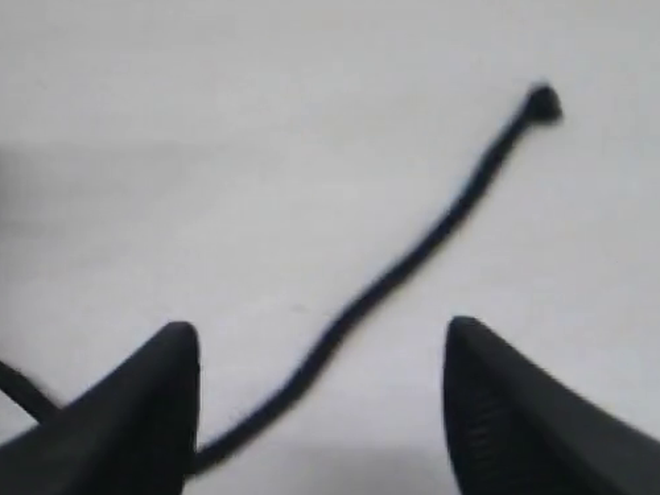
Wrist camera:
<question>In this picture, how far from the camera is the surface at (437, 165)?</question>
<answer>23.5 cm</answer>
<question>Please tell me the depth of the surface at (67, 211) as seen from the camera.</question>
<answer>24.1 cm</answer>
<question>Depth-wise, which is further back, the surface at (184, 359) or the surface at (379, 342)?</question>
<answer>The surface at (379, 342)</answer>
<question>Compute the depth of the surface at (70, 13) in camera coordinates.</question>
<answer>27.8 cm</answer>
